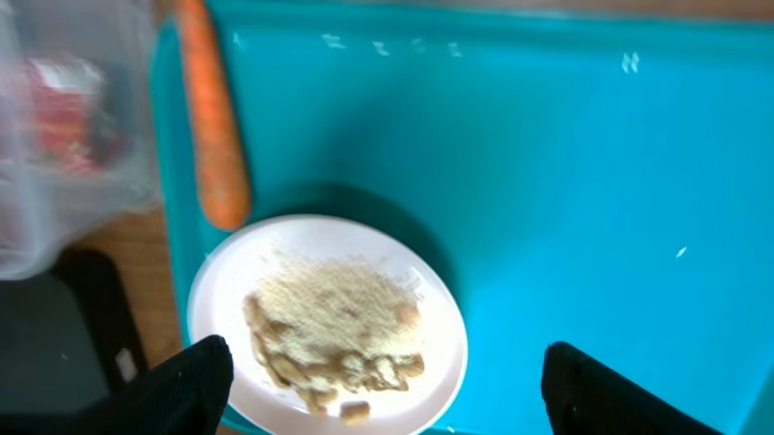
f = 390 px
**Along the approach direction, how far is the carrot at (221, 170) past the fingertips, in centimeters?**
13.8 cm forward.

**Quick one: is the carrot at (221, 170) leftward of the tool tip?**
yep

